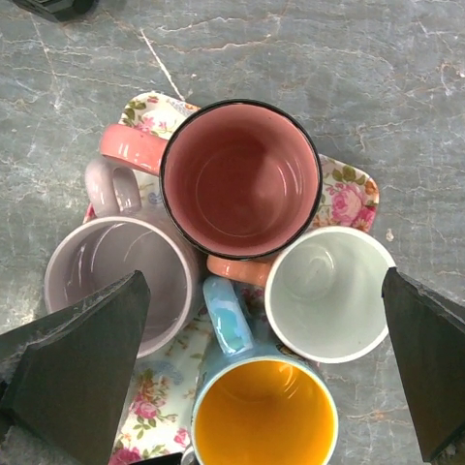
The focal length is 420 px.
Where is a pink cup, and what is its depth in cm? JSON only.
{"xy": [235, 165], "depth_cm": 33.5}
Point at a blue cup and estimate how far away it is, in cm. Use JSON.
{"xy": [263, 412], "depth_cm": 32.1}
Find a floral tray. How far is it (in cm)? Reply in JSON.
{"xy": [152, 436], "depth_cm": 35.0}
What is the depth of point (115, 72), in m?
0.34
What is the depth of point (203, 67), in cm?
33.9
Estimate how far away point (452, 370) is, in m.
0.09
